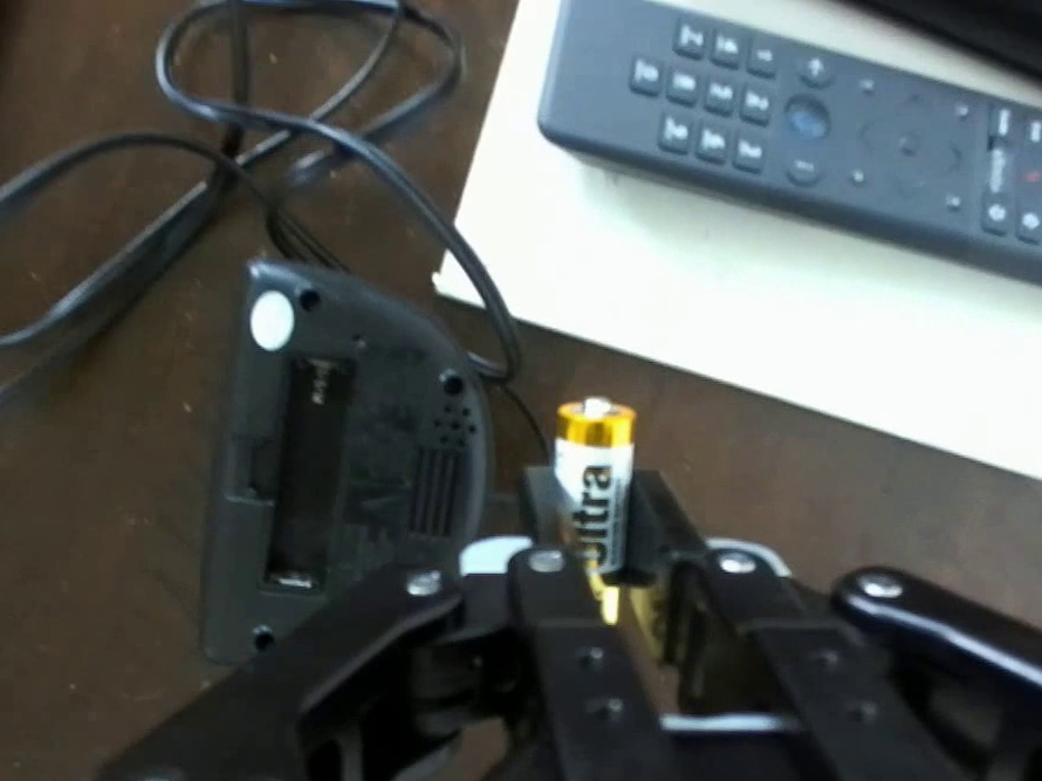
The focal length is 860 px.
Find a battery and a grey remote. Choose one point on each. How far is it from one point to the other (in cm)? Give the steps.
Battery: at (596, 468), depth ≈ 16.5 cm
Grey remote: at (847, 141), depth ≈ 21.3 cm
Offset across the image ≈ 10.6 cm
Depth offset = 21.3 − 16.5 = 4.8 cm
Total distance = √(offset across the image² + depth offset²) = √(10.6² + 4.8²) = 11.6 cm
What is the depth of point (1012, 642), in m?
0.11
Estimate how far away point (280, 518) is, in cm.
21.2
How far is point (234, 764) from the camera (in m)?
0.09
